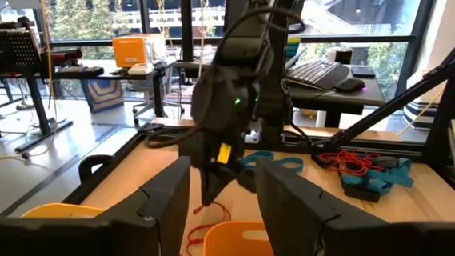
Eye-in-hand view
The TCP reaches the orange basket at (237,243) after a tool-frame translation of 3.5 cm right, 20.5 cm down and 16.4 cm forward.
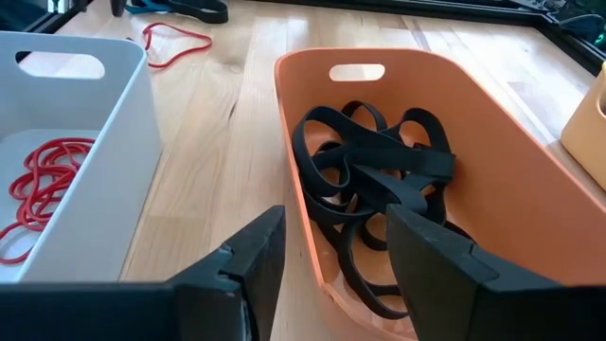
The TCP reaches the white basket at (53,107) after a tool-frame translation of 20.6 cm left, 1.7 cm up and 14.6 cm forward.
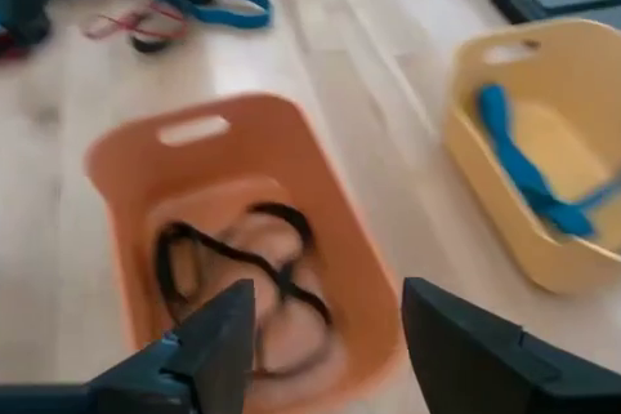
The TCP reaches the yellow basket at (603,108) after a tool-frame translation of 25.1 cm right, 2.8 cm up and 25.8 cm forward.
